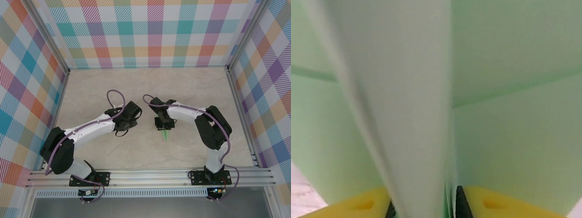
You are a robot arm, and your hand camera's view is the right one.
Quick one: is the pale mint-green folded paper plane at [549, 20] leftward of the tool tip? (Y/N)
N.
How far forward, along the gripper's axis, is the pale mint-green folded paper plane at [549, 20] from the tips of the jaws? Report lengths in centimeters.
Close to 1.1 centimeters.
